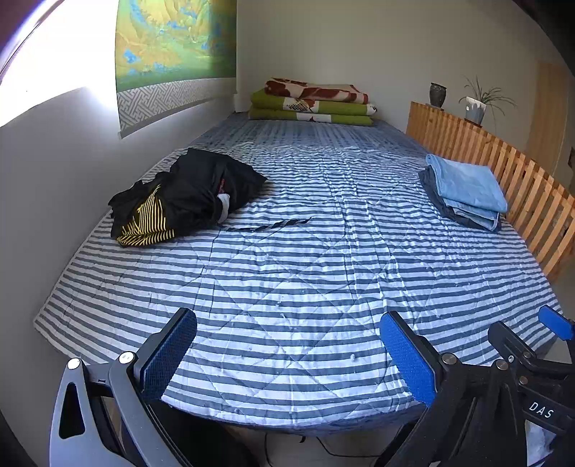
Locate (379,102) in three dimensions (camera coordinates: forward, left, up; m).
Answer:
(1.559, -0.816, 1.272)

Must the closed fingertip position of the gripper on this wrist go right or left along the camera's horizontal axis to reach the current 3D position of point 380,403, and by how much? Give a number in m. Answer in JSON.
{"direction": "right", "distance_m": 0.112}

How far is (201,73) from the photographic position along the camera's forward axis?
0.888 meters

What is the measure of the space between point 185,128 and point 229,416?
1.173 m

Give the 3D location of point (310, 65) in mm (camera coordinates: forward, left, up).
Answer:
(1402, -186, 1505)

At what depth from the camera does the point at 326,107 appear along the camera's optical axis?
1.291 metres

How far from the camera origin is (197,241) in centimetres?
42.3

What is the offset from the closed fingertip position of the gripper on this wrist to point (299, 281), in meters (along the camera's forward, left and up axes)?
(0.225, -0.019, -0.025)

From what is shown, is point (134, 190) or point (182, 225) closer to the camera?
point (182, 225)

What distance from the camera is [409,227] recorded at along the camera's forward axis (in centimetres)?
46.9

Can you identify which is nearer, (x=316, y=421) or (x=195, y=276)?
(x=316, y=421)

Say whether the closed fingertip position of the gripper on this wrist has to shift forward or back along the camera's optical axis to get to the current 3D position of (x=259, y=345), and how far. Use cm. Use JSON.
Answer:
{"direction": "forward", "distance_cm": 14.5}

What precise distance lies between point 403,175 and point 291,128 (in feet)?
2.571

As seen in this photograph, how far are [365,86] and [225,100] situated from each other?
46.82 inches

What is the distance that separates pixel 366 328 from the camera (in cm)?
29.3

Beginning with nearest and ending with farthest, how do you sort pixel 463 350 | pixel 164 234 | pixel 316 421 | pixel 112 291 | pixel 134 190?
pixel 316 421
pixel 463 350
pixel 112 291
pixel 164 234
pixel 134 190

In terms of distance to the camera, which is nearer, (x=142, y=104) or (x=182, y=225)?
(x=182, y=225)

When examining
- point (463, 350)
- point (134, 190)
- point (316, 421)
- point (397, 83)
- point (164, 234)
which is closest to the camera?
point (316, 421)

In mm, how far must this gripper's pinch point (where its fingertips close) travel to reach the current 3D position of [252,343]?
185

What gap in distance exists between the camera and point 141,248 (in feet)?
1.338

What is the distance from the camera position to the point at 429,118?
1.013 metres

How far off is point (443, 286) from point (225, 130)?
1326mm

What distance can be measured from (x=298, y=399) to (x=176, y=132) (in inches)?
43.57

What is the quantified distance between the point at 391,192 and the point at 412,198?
2.59 inches

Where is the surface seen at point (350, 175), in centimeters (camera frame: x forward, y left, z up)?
(64.6, -19.4, 21.4)

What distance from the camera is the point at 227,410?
0.200 m

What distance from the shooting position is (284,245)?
1.378ft
